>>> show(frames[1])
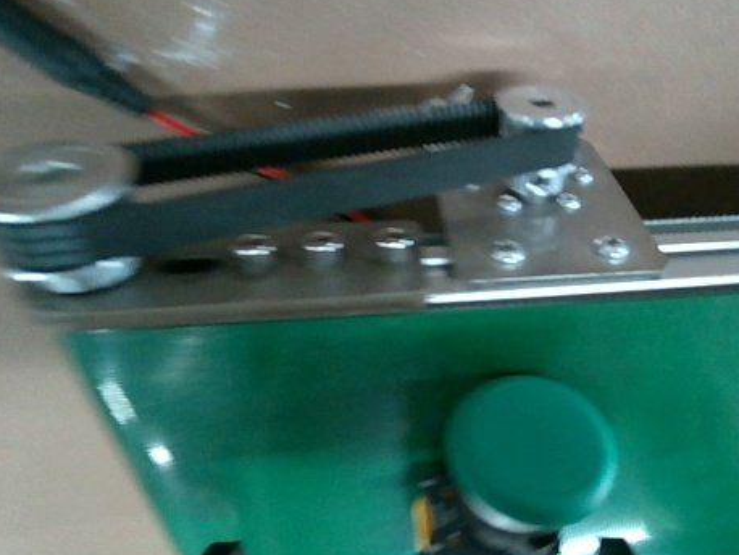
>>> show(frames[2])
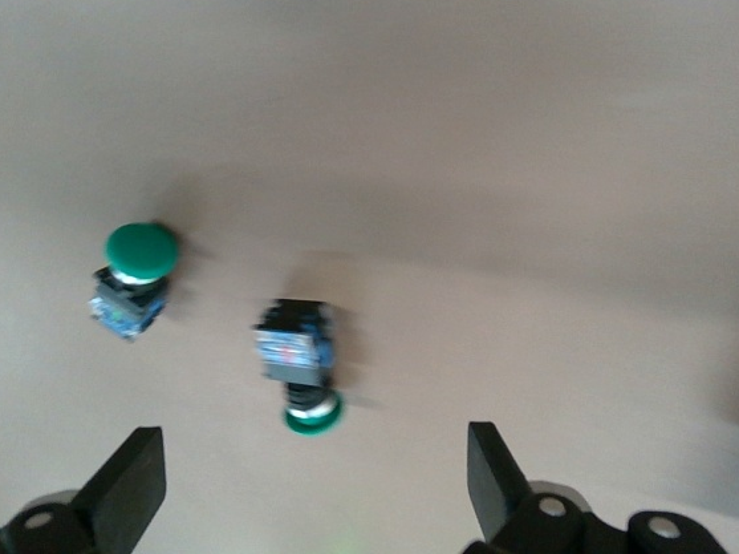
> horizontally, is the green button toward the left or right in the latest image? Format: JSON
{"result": "left"}
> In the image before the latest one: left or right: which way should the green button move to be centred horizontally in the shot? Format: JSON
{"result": "left"}
